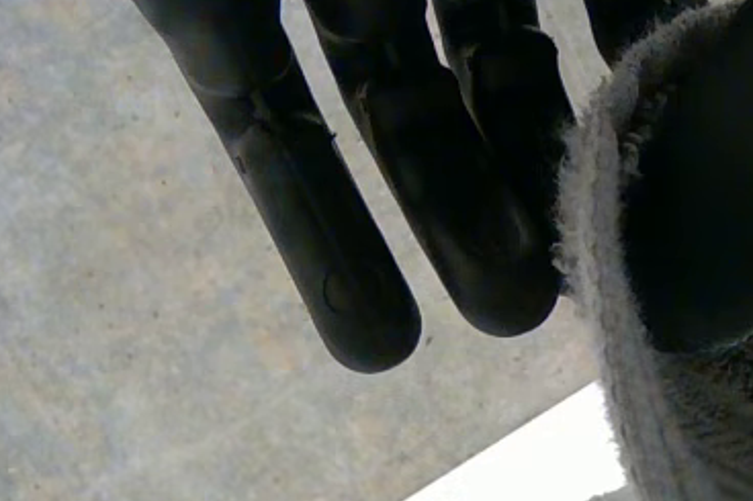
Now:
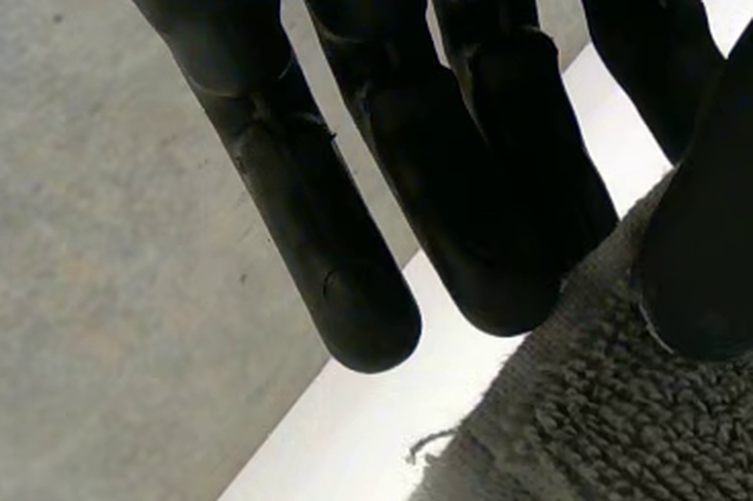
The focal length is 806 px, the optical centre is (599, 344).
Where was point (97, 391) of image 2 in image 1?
[253, 401]
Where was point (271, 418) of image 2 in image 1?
[402, 489]
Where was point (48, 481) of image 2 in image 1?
[173, 472]
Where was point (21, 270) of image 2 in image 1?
[237, 263]
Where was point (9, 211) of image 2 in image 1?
[250, 206]
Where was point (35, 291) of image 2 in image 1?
[240, 286]
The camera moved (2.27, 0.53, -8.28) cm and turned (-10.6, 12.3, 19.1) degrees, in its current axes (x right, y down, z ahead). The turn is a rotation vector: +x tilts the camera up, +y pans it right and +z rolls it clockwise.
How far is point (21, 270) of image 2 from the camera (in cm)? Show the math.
Same point in image 1: (237, 263)
Lens distortion: too large to triangulate
Depth ≈ 59.8 cm
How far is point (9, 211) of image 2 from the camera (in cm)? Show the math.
Same point in image 1: (250, 206)
Lens distortion: too large to triangulate
Depth ≈ 58.9 cm
